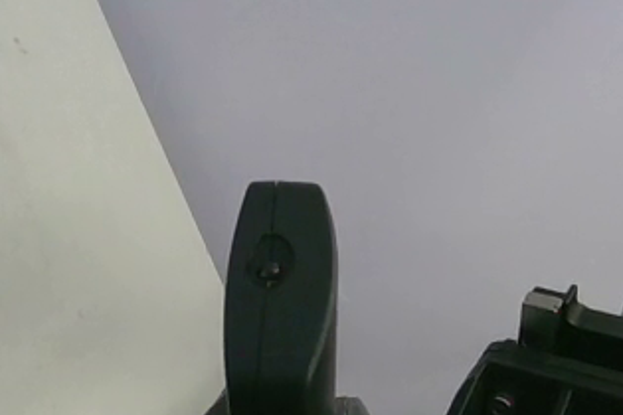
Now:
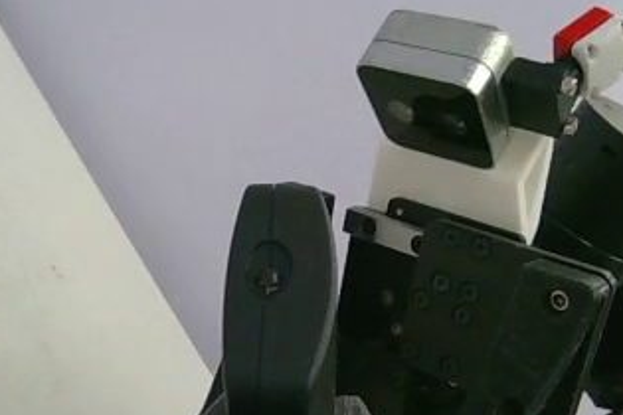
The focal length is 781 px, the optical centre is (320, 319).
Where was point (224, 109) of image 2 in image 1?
out of view
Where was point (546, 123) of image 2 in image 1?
moved
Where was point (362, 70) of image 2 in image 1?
moved
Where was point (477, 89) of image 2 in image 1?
moved
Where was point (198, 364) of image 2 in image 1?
[167, 171]
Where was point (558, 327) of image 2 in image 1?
moved
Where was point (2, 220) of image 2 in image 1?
out of view
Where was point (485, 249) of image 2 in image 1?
moved
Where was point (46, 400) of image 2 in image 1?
out of view
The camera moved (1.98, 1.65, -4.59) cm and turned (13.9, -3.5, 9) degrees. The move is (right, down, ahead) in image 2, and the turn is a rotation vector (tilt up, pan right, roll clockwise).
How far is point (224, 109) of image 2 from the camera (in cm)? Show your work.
Match in image 1: out of view, so can't triangulate
Depth by eye ≈ 82.9 cm
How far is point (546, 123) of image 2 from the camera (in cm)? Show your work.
Match in image 1: it moved, so can't triangulate
Depth by eye ≈ 22.9 cm
